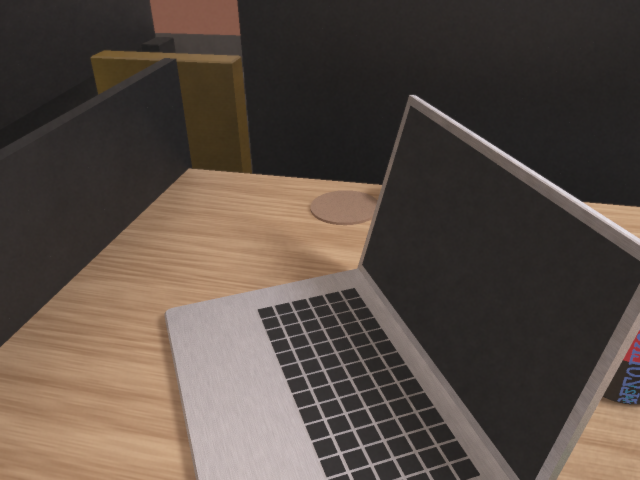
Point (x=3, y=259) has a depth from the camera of 0.63 meters.
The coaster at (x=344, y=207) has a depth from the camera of 0.87 meters.
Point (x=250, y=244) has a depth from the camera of 0.80 meters.
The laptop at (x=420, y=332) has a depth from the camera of 0.59 meters.
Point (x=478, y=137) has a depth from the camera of 0.53 meters.
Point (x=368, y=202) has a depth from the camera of 0.88 meters.
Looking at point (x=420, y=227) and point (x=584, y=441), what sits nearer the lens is point (x=584, y=441).
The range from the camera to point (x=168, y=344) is 0.63 meters.
